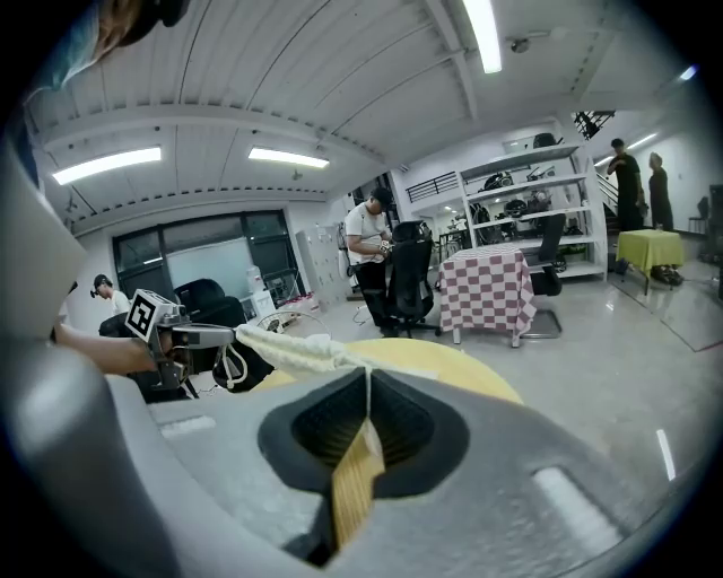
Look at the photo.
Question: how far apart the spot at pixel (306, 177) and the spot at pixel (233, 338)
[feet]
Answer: About 12.6 feet.

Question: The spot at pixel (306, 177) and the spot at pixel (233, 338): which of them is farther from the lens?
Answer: The spot at pixel (306, 177).

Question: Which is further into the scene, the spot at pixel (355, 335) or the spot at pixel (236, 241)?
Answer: The spot at pixel (236, 241).

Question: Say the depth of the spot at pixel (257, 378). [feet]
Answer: About 3.1 feet.

